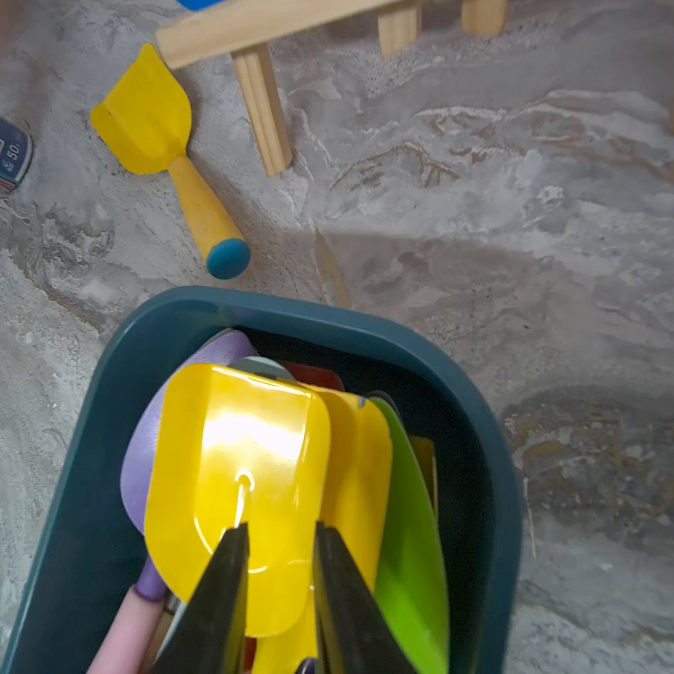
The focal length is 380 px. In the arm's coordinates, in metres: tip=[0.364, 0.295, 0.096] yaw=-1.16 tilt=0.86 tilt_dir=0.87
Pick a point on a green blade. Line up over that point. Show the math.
Green blade: pixel (409, 525)
Spot straight below the gripper: (373, 506)
Offset right in the image ≈ 0.025 m
Offset up in the image ≈ 0.001 m
Image right, in the arm's axes = (cos(yaw), sin(yaw)) = (cos(-1.16), sin(-1.16)) = (0.399, -0.917)
Image up, in the arm's axes = (-sin(yaw), cos(yaw)) = (0.917, 0.399)
Move = offset right × image right + offset up × image up = 0.025 × (0.399, -0.917) + 0.001 × (0.917, 0.399) = (0.011, -0.023) m
New position = tip + move = (0.364, 0.295) + (0.011, -0.023) = (0.375, 0.272) m
Distance to move = √(0.011² + (-0.023)²) = 0.025 m
Lined up before the move (within 0.02 m)? 0.025 ≥ 0.02, so no
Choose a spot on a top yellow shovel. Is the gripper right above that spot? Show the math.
Top yellow shovel: pixel (232, 466)
Spot straight below the gripper: (373, 506)
Offset right in the image ≈ -0.032 m
Offset up in the image ≈ 0.016 m
Image right, in the arm's axes = (cos(yaw), sin(yaw)) = (cos(-1.16), sin(-1.16)) = (0.399, -0.917)
Image up, in the arm's axes = (-sin(yaw), cos(yaw)) = (0.917, 0.399)
Move = offset right × image right + offset up × image up = -0.032 × (0.399, -0.917) + 0.016 × (0.917, 0.399) = (0.002, 0.036) m
New position = tip + move = (0.364, 0.295) + (0.002, 0.036) = (0.366, 0.331) m
Distance to move = √(0.002² + 0.036²) = 0.036 m
Lined up (within 0.02 m)? 0.036 ≥ 0.02, so no
